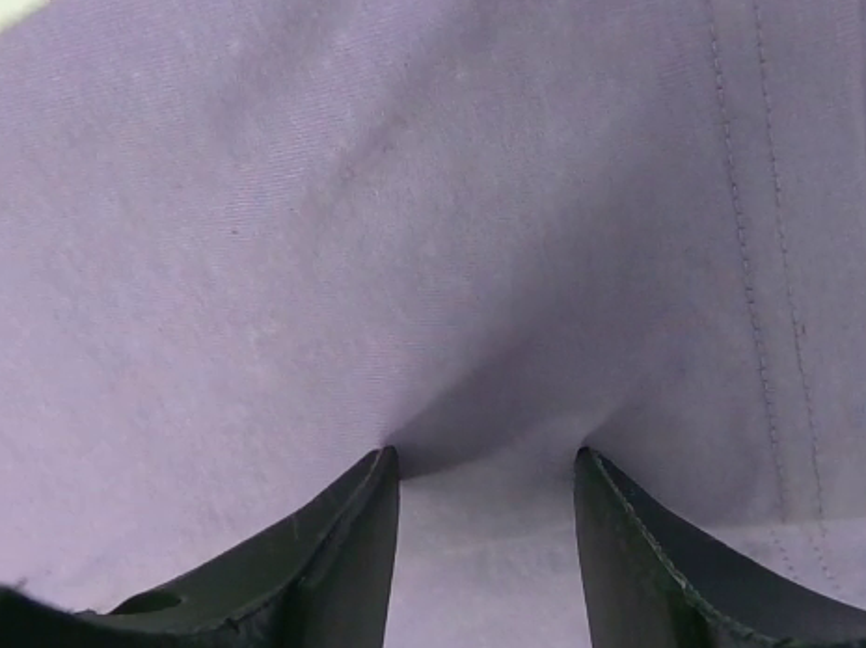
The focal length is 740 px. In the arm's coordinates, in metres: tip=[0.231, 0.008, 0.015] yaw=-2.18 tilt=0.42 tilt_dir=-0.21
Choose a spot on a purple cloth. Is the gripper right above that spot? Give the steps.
Purple cloth: pixel (496, 196)
Going straight down, the gripper lands at: (492, 444)
Error right in the image ≈ 0.000 m
Error up in the image ≈ 0.054 m
Image right, in the arm's axes = (cos(yaw), sin(yaw)) = (cos(-2.18), sin(-2.18)) = (-0.572, -0.820)
Image up, in the arm's axes = (-sin(yaw), cos(yaw)) = (0.820, -0.572)
Move = error right * image right + error up * image up = 0.000 * (-0.572, -0.820) + 0.054 * (0.820, -0.572) = (0.044, -0.031) m
New position = tip + move = (0.231, 0.008) + (0.044, -0.031) = (0.275, -0.023) m
Distance to move = sqrt(0.044^2 + (-0.031)^2) = 0.054 m
Lined up (within 0.02 m)? 0.054 >= 0.02, so no
